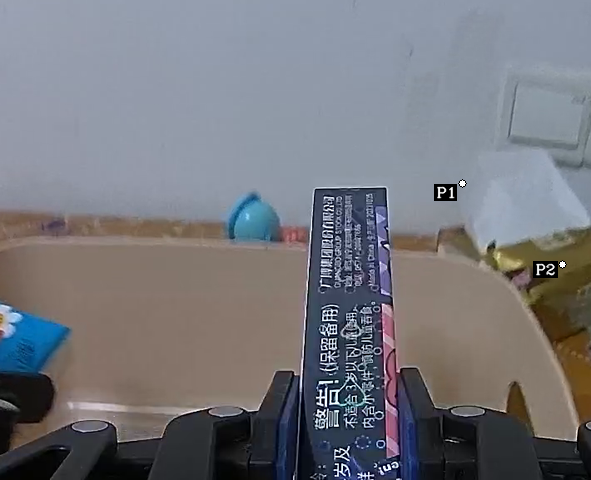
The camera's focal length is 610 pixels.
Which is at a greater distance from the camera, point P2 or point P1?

point P1

